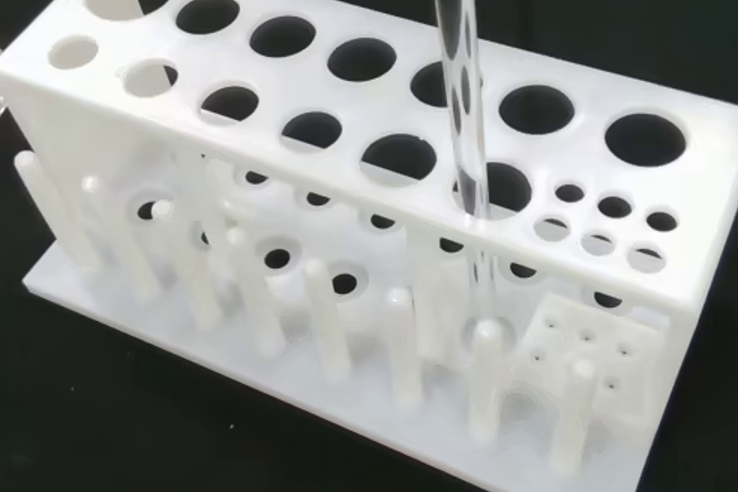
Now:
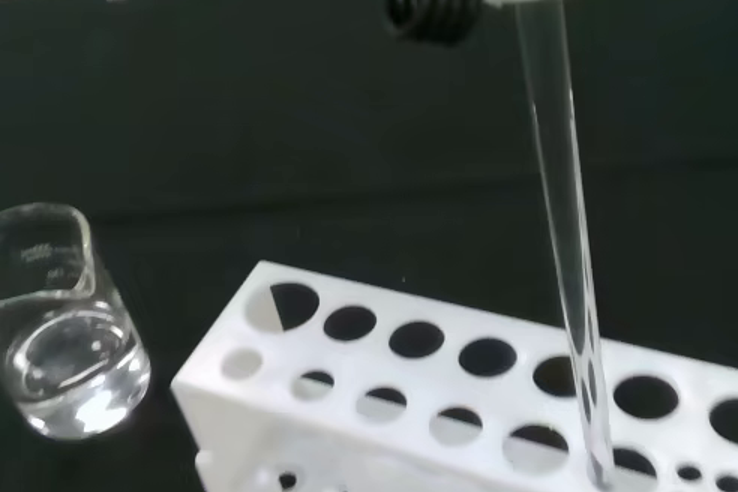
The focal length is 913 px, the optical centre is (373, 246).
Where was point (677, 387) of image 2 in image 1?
[574, 99]
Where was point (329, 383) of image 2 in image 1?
[172, 78]
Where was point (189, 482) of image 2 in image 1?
hidden
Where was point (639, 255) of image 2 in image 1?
out of view
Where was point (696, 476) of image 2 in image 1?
[577, 196]
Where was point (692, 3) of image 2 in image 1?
out of view
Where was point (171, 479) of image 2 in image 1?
[25, 200]
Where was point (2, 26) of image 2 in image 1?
out of view
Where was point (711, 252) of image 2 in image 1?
out of view
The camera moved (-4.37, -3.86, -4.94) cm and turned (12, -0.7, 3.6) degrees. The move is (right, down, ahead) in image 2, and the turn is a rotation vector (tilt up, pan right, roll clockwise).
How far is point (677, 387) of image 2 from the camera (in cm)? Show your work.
In image 1: (574, 99)
Lens distortion: small
With the camera's turn undone = (574, 99) rotated by (-12, 0.7, -3.6) degrees = (580, 279)
Disparity in y = 279 - 387 = -108 px
Pixels from centre = 279 - 246 = 33 px
Depth = (focal length · move down - pixels from centre · move ahead) / disparity = (913 · (-3.86) - 33 · (-4.94)) / (-108) = (-3524.18 - (-163.02)) / (-108) = -3361.16 / (-108) = 31.1 cm
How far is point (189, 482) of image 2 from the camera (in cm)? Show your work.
In image 1: hidden, so can't triangulate
Depth ≈ 42.2 cm
